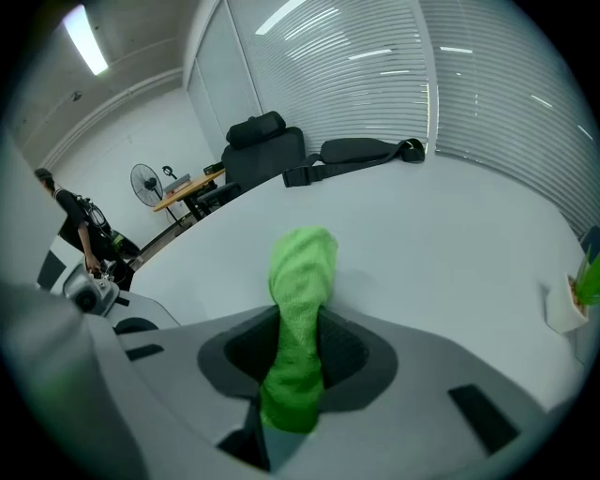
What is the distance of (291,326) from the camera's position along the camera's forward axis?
0.088 metres

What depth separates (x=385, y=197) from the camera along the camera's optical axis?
0.229 metres

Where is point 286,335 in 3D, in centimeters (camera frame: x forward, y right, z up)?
(8.7, -0.9, -6.9)

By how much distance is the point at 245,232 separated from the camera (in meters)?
0.249

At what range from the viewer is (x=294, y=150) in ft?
2.557

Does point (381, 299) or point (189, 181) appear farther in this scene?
point (189, 181)

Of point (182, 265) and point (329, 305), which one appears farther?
point (182, 265)

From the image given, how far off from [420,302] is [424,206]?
0.171 meters

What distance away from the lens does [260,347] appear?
0.069 m

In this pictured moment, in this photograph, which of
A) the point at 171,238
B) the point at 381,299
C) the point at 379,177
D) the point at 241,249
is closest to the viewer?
the point at 381,299

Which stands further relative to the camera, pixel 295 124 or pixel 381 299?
pixel 295 124

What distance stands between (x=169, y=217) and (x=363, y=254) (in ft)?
11.738

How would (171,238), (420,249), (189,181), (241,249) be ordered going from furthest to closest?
1. (171,238)
2. (189,181)
3. (241,249)
4. (420,249)

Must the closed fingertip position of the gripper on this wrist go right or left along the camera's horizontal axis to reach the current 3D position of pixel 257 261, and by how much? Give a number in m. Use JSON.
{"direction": "left", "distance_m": 0.050}

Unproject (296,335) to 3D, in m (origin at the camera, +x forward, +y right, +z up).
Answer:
(0.085, -0.002, -0.067)

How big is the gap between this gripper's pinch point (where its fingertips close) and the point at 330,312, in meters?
0.034

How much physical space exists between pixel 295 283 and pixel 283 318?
1.04 inches

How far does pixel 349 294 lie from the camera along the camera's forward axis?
4.90 inches

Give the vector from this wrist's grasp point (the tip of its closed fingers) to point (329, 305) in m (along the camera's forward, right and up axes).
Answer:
(0.015, 0.035, -0.010)

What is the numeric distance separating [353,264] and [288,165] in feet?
2.709

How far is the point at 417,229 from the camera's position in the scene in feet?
0.519

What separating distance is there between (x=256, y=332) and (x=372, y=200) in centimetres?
25.5

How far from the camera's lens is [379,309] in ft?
0.349

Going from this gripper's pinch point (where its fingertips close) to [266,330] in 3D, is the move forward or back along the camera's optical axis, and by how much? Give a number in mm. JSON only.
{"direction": "back", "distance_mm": 30}

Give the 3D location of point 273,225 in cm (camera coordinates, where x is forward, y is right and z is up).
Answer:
(24.3, -4.5, 2.1)

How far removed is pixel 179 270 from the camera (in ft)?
0.702

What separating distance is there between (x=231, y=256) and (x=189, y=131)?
3292 mm
